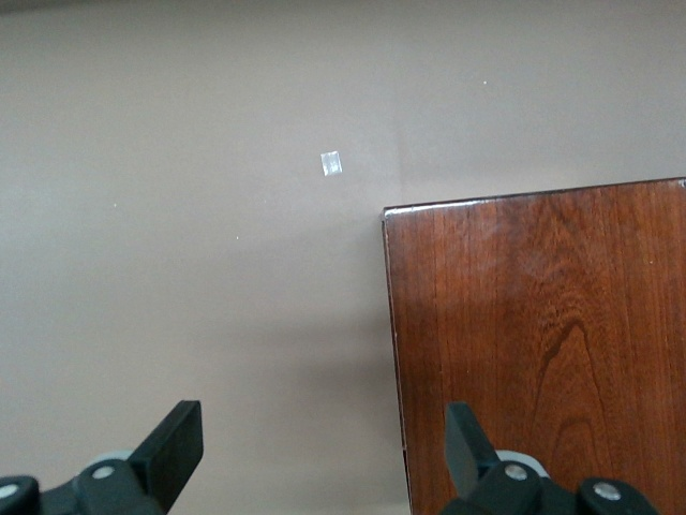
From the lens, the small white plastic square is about 564 millimetres away.
